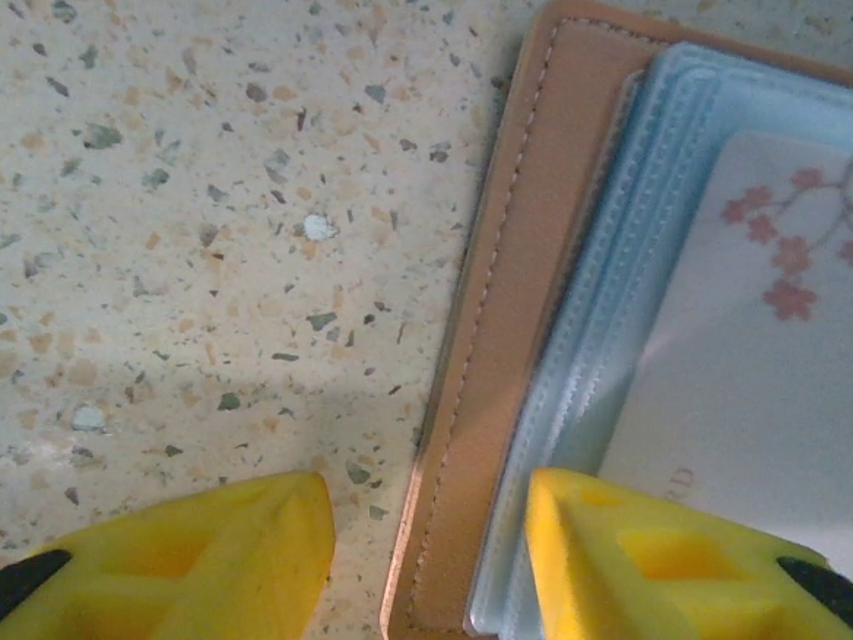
Input: The white blossom-printed credit card seen at 777,379, left or right of the fingertips, and how much? No need to be exact.
Output: Right by 56 millimeters
Input: how far are the fingertips from the card holder seen at 507,306? No need to be exact.
Output: 35 millimeters
Input: distance camera the white blossom-printed credit card seen at 777,379
No need to be exact.
Output: 88 millimeters
Input: For the tool to point directly at the white blossom-printed credit card seen at 777,379, does it move up or down in the camera picture?
Output: Up
